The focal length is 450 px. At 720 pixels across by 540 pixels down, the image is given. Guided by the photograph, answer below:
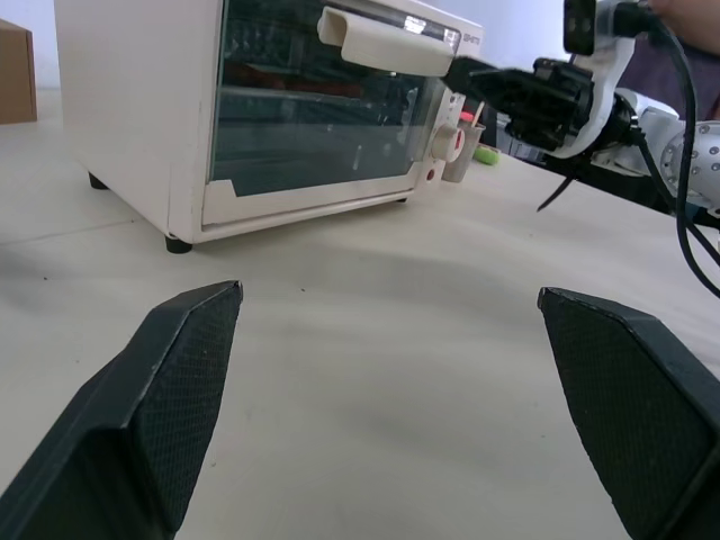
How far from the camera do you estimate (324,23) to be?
273 mm

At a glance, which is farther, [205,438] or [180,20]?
[180,20]

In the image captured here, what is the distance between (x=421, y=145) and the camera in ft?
1.513

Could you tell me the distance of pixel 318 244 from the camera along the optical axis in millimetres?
376

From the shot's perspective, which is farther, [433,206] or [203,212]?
[433,206]

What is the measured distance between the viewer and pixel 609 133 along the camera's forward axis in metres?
0.322

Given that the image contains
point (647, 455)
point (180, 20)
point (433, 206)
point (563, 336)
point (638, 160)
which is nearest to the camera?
point (647, 455)

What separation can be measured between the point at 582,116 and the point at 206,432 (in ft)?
1.026

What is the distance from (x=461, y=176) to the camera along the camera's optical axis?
1.989 feet

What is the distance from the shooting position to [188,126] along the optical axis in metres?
0.259

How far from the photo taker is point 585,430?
8.2cm

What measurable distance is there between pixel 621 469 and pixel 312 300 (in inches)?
9.70

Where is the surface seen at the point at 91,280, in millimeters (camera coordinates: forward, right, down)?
(280, -171, 6)

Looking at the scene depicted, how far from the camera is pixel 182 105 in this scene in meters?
0.257

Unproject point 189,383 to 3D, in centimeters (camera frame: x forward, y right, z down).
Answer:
(7.2, -2.8, 1.8)

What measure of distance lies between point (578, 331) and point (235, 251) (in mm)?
290

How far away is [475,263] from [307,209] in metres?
0.159

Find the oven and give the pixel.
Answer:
[281,101]
